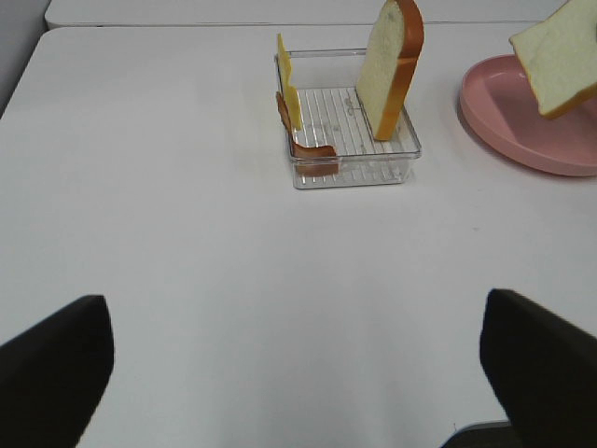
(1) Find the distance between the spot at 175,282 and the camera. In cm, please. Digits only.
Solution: 40.3
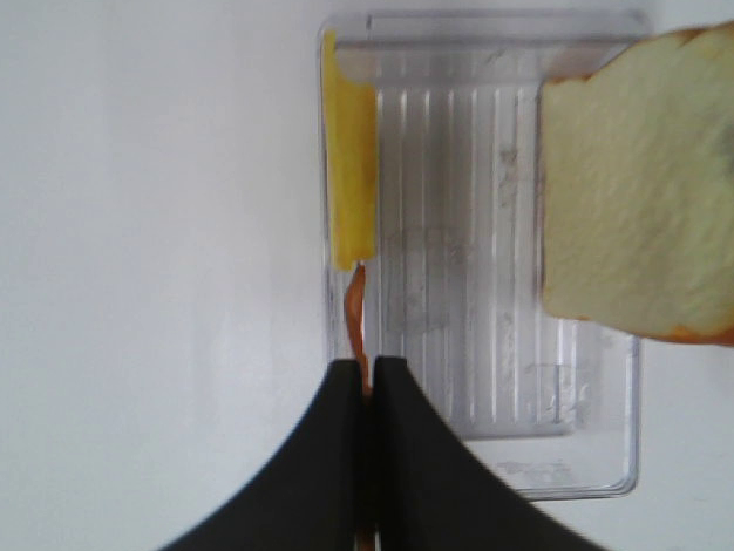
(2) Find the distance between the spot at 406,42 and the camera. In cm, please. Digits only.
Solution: 27.1
